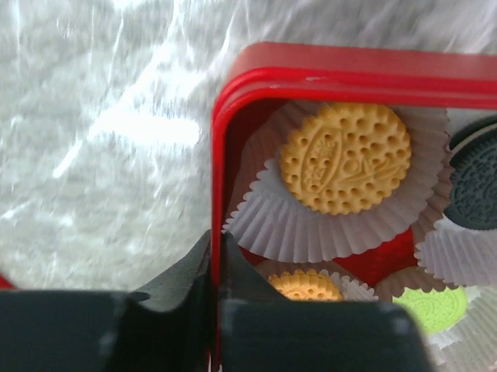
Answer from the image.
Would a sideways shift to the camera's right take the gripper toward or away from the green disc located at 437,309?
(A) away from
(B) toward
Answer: B
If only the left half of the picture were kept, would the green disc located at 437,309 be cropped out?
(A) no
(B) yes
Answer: B
